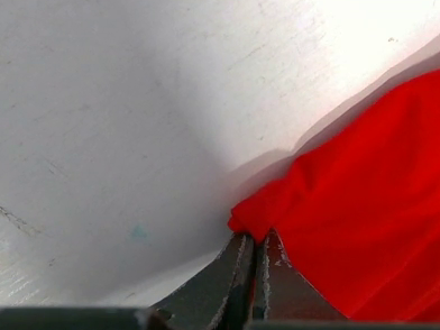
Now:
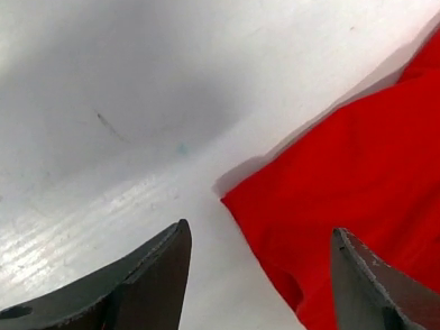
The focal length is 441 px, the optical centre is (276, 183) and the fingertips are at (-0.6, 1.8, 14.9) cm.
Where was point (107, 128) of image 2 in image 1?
[10, 220]
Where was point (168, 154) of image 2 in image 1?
[116, 241]
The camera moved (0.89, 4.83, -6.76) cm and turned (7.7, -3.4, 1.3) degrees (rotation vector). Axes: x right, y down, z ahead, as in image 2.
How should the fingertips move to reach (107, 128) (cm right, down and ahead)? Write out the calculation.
In image 1: (10, 220)
Lens distortion: small
Corrected for the turn = (10, 220) rotated by (-7.7, 3.4, -1.3) degrees = (41, 284)
Parallax in y = 284 − 128 = 156 px
Pixels from centre = 284 − 183 = 101 px
Depth = (focal length × move down − pixels from centre × move ahead) ÷ parallax = (441 × 4.83 − 101 × (-6.76)) ÷ 156 = (2130.03 − (-682.76)) ÷ 156 = 2812.79 ÷ 156 = 18.0 cm
Right of the camera = (x − centre x) × depth ÷ focal length = (107 − 276) × 18.0 ÷ 441 = -6.9 cm
Down from the camera = (y − centre y) × depth ÷ focal length = (128 − 183) × 18.0 ÷ 441 = -2.2 cm
From the fingertips = (right, down, depth) − fingertips = (-6.9, -2.2, 18.0) − (-0.6, 1.8, 14.9) = (-6.3, -4.0, 3.1) cm
If I closed now, would that point be between the fingertips? no
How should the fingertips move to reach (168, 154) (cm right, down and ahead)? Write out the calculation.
In image 1: (116, 241)
Lens distortion: small
Corrected for the turn = (116, 241) rotated by (-7.7, 3.4, -1.3) degrees = (143, 304)
Parallax in y = 304 − 154 = 150 px
Pixels from centre = 304 − 183 = 121 px
Depth = (focal length × move down − pixels from centre × move ahead) ÷ parallax = (441 × 4.83 − 121 × (-6.76)) ÷ 150 = (2130.03 − (-817.96)) ÷ 150 = 2947.99 ÷ 150 = 19.7 cm
Right of the camera = (x − centre x) × depth ÷ focal length = (168 − 276) × 19.7 ÷ 441 = -4.8 cm
Down from the camera = (y − centre y) × depth ÷ focal length = (154 − 183) × 19.7 ÷ 441 = -1.3 cm
From the fingertips = (right, down, depth) − fingertips = (-4.8, -1.3, 19.7) − (-0.6, 1.8, 14.9) = (-4.2, -3.1, 4.8) cm
If I closed now, would that point be between the fingertips? no
